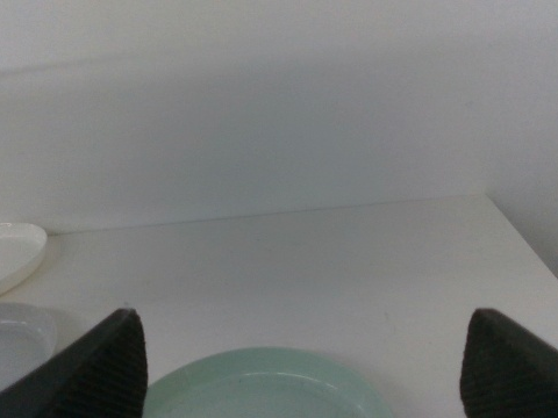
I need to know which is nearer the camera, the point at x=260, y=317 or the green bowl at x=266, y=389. The green bowl at x=266, y=389 is closer to the camera.
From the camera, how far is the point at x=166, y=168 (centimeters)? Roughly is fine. Roughly 64 centimeters from the viewpoint.
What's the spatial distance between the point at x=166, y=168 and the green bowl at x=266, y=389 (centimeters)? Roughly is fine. About 34 centimeters, straight-line.
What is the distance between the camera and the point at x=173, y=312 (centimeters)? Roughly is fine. 49 centimeters from the camera.
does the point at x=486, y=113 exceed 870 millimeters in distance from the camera no
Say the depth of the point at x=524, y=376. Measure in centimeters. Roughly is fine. Somewhere near 9 centimeters.
